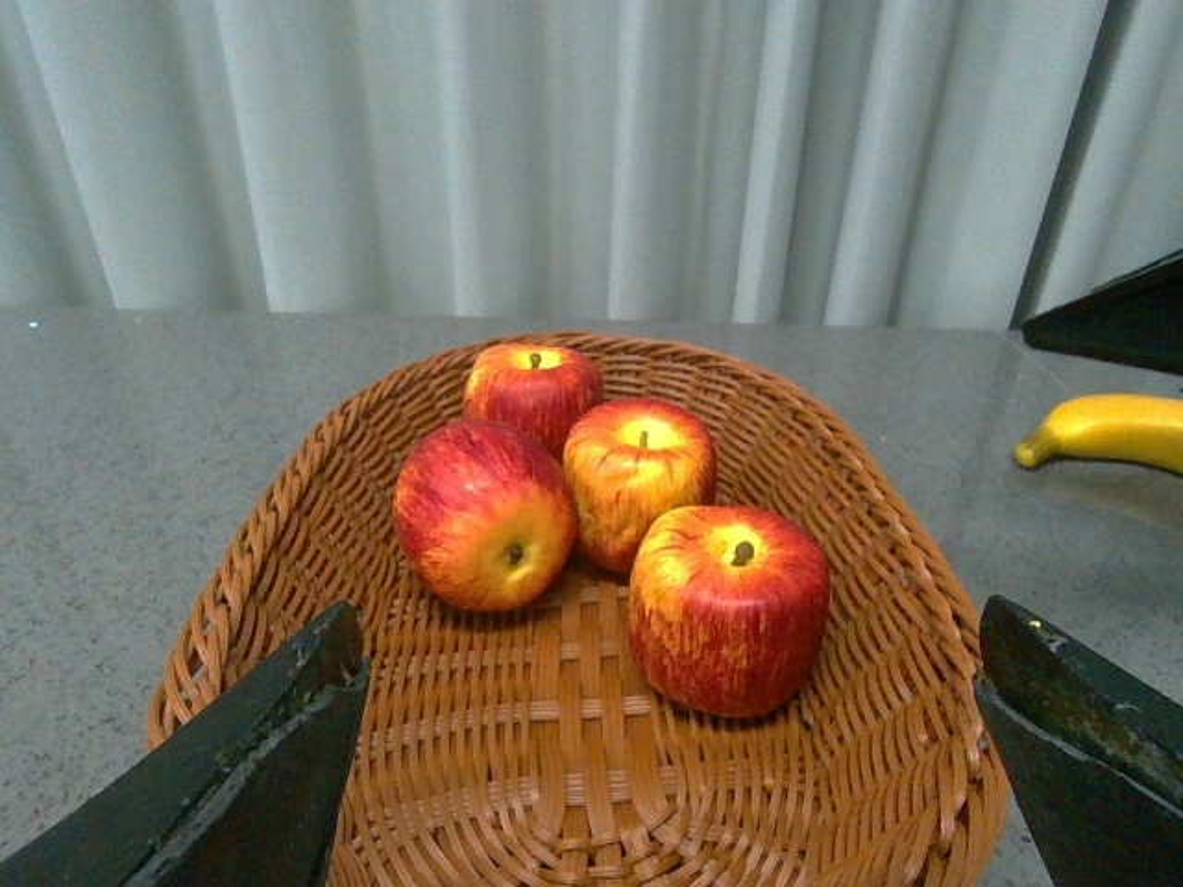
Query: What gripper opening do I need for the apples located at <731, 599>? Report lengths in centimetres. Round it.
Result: 7 cm
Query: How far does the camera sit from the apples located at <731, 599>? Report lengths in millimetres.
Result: 231 mm
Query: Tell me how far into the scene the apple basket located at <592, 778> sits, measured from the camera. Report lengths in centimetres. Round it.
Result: 24 cm
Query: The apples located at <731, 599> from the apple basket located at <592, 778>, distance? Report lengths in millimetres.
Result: 75 mm
